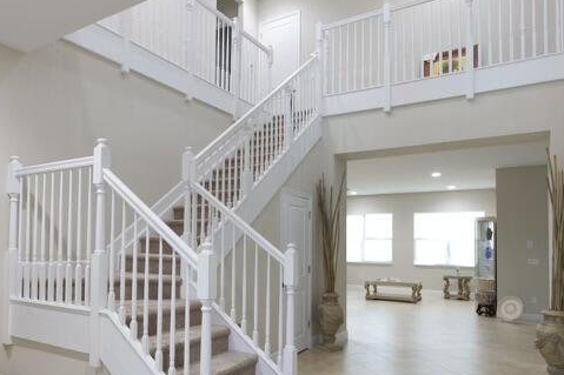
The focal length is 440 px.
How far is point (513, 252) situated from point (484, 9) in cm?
447

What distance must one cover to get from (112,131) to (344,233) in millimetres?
3594

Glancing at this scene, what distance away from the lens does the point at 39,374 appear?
286 cm

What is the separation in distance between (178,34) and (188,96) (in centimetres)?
70

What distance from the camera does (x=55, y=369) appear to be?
278 cm

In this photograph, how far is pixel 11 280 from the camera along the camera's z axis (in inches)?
122

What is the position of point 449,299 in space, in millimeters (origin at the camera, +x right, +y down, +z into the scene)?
(4119, 2826, 11385)

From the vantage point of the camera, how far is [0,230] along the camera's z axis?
313cm

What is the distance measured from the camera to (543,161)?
8.63 meters

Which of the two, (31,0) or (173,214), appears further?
(173,214)

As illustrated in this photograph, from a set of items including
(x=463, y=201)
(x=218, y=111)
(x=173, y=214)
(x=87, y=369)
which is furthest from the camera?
(x=463, y=201)

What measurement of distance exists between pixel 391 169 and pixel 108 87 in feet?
22.0

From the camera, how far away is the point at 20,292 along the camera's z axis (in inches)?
120

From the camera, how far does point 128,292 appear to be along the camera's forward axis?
332 centimetres

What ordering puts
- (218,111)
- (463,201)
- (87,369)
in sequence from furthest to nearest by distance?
(463,201) → (218,111) → (87,369)

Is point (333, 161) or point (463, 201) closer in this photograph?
point (333, 161)

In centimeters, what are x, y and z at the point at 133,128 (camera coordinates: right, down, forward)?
(-149, -58, 434)

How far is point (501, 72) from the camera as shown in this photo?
5.37 metres

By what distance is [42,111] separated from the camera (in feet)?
11.5

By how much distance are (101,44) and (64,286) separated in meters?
2.23

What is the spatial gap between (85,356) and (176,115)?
9.67 ft

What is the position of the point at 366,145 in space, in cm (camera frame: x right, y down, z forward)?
(107, -53, 596)

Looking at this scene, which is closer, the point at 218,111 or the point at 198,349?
the point at 198,349
